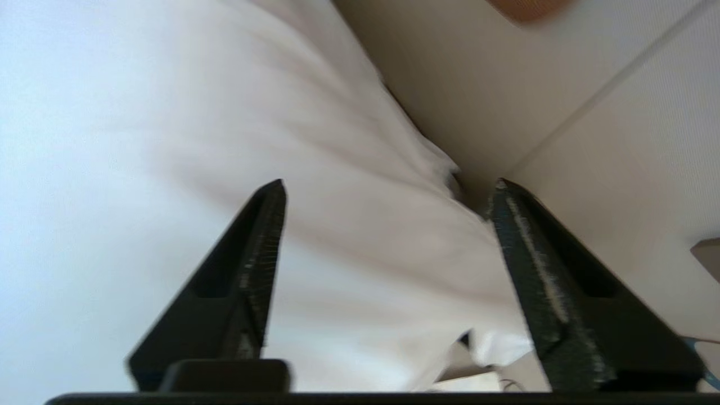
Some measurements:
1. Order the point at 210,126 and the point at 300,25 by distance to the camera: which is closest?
Looks like the point at 210,126.
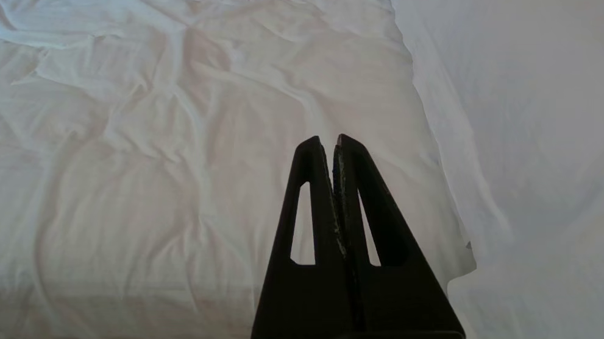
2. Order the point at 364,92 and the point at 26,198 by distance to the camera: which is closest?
Looks like the point at 26,198.
